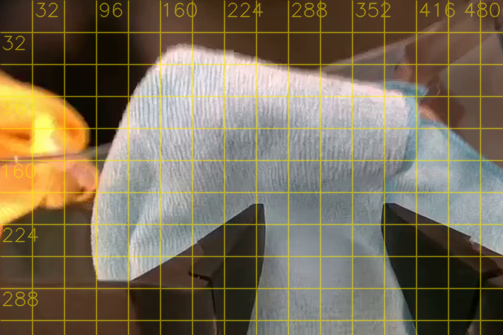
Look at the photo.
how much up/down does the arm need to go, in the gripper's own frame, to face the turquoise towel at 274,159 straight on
Shift 1 inch up to line up.
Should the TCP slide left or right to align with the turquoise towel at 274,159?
Left, judging by the image.
